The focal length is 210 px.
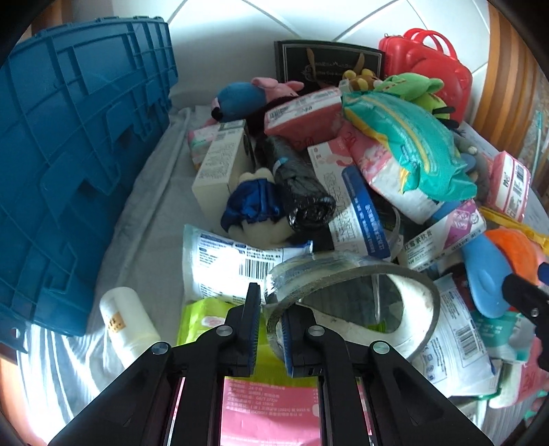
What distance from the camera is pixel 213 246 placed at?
6.21 inches

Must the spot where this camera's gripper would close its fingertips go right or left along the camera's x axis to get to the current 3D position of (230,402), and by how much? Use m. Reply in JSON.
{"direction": "left", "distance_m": 0.020}

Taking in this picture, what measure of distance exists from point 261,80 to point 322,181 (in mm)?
296

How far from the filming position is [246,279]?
147 millimetres

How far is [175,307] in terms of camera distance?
0.606 feet

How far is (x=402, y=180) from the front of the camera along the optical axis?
133 mm

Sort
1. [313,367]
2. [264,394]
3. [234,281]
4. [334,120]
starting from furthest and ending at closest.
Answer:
[334,120]
[234,281]
[264,394]
[313,367]

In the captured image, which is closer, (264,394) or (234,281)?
(264,394)

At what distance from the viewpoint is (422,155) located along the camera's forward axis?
0.354ft

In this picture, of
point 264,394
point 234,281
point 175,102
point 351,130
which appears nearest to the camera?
point 264,394

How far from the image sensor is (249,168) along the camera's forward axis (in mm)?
249

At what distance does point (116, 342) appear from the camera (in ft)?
0.411

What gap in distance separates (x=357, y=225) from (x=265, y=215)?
73 mm

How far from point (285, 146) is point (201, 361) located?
0.699ft

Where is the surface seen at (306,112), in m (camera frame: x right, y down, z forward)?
(0.044, -0.152, 0.229)

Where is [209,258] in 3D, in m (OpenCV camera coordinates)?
(-0.047, 0.018, 0.159)

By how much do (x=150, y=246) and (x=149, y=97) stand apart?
241 millimetres

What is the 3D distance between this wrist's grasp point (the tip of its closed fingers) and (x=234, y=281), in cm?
3.3

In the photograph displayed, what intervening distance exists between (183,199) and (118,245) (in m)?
0.115

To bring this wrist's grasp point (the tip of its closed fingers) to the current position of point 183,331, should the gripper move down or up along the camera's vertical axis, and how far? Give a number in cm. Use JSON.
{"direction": "down", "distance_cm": 4.0}

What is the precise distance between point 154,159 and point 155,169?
36 millimetres

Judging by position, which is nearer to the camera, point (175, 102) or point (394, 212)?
point (394, 212)

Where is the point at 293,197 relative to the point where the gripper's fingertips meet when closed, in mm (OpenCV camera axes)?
(16, -61, 17)

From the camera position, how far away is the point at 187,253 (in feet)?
0.566

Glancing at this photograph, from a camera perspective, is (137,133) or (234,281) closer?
(234,281)

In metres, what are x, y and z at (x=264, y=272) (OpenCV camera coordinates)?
(-0.004, 0.026, 0.143)

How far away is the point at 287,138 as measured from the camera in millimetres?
245
